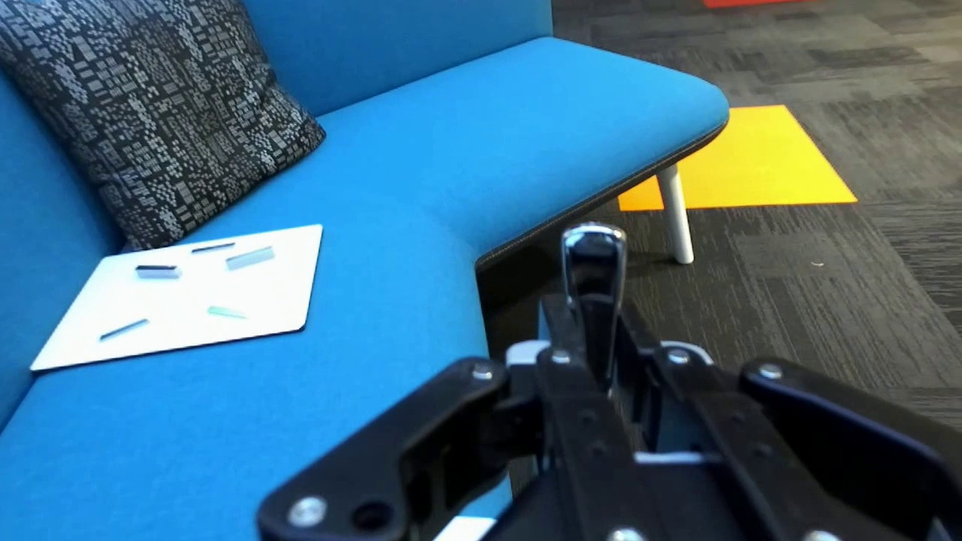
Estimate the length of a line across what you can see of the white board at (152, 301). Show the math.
Actual size ~ 30.6 cm
Edges: (65, 315), (314, 276)
Size in pixels = sqrt((314 - 65)**2 + (315 - 276)**2) = 252 px
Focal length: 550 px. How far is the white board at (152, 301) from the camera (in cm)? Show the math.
Distance from the camera = focal length * actual size / size in pixels = 550 * 30.6 / 252 = 66.8 cm
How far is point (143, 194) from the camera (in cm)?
75.5
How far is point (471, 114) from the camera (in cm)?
103.9
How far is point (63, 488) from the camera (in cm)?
49.1
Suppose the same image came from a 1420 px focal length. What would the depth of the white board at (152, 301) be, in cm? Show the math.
Distance from the camera = focal length * actual size / size in pixels = 1420 * 30.6 / 252 = 172.4 cm
